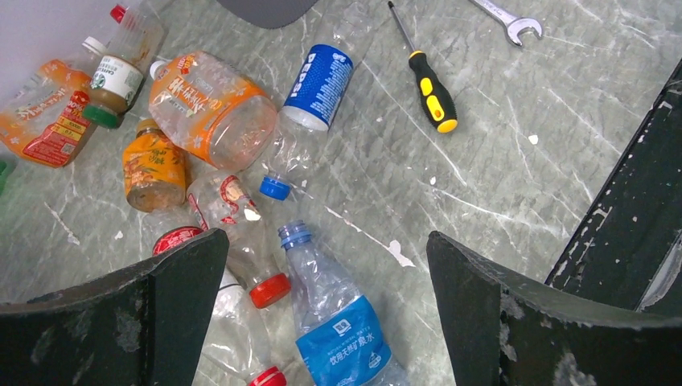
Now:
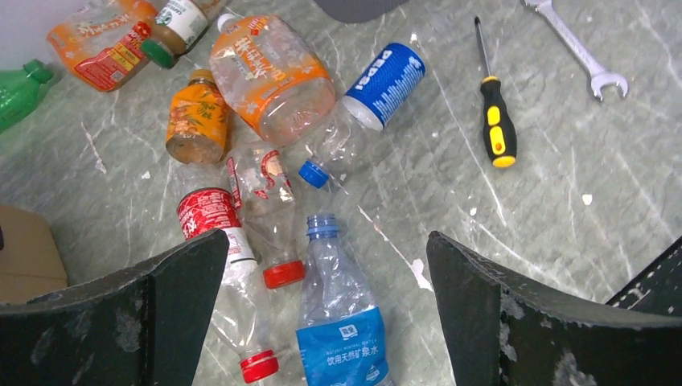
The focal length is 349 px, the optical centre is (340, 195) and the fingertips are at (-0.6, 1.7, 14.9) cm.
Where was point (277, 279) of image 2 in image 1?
[264, 296]
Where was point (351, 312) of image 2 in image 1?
[340, 307]
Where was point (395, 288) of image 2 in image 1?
[379, 273]
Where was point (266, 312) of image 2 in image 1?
[263, 332]
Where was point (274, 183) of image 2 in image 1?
[238, 207]
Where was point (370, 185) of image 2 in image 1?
[331, 183]
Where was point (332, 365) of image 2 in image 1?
[336, 364]
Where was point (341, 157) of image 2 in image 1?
[296, 165]
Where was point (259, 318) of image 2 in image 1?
[256, 339]
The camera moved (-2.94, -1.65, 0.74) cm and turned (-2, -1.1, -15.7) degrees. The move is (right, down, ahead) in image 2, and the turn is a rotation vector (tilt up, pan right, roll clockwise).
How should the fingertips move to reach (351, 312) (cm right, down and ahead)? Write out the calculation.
Same point in image 1: (340, 307)
Lens distortion: small
Corrected for the turn = (340, 307) rotated by (2, 1.1, 15.7) degrees = (318, 291)
Shift in x = 318 - 351 = -33 px
Pixels from centre = 318 - 340 = -22 px
Depth = (focal length * move right - pixels from centre * move ahead) / shift = (349 * (-2.94) - (-22) * 0.74) / (-33) = (-1026.06 - (-16.28)) / (-33) = -1009.78 / (-33) = 30.6 cm
Right of the camera = (x - centre x) * depth / focal length = (351 - 340) * 30.6 / 349 = 1.0 cm
Down from the camera = (y - centre y) * depth / focal length = (312 - 195) * 30.6 / 349 = 10.3 cm
From the fingertips = (right, down, depth) - fingertips = (1.0, 10.3, 30.6) - (-0.6, 1.7, 14.9) = (1.6, 8.6, 15.7) cm
Would closing now pinch that exact spot? no
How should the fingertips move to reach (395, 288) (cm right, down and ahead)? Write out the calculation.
Same point in image 1: (379, 273)
Lens distortion: small
Corrected for the turn = (379, 273) rotated by (2, 1.1, 15.7) degrees = (365, 269)
Shift in x = 365 - 395 = -30 px
Pixels from centre = 365 - 340 = 25 px
Depth = (focal length * move right - pixels from centre * move ahead) / shift = (349 * (-2.94) - 25 * 0.74) / (-30) = (-1026.06 - 18.5) / (-30) = -1044.56 / (-30) = 34.8 cm
Right of the camera = (x - centre x) * depth / focal length = (395 - 340) * 34.8 / 349 = 5.5 cm
Down from the camera = (y - centre y) * depth / focal length = (288 - 195) * 34.8 / 349 = 9.3 cm
From the fingertips = (right, down, depth) - fingertips = (5.5, 9.3, 34.8) - (-0.6, 1.7, 14.9) = (6.1, 7.6, 19.9) cm
Would closing now pinch that exact spot? no
